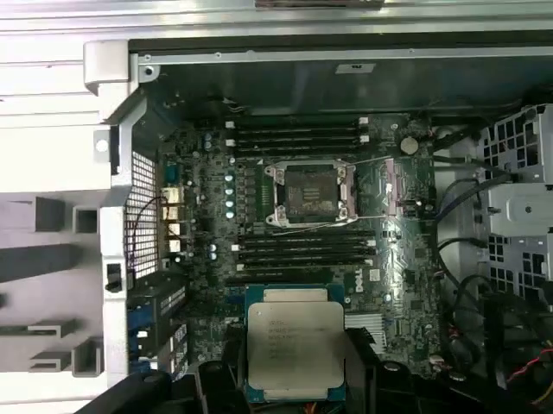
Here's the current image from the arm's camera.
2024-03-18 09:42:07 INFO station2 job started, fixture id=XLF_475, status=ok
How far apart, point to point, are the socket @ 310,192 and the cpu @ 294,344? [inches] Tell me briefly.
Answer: From the socket @ 310,192 to the cpu @ 294,344 it is 10.1 inches.
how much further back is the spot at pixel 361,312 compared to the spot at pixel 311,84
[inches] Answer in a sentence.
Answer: The spot at pixel 361,312 sits deeper in the scene than the spot at pixel 311,84, by 2.7 inches.
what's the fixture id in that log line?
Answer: XLF_475
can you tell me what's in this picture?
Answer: a gripper is holding a processor over the motherboard inside an open computer case, with cables off to the right.
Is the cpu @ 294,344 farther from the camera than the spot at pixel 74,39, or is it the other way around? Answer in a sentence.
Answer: Of the cpu @ 294,344 and the spot at pixel 74,39, the one farther from the camera is the spot at pixel 74,39.
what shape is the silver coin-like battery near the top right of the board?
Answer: round
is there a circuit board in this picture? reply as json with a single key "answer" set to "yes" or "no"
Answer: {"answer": "yes"}
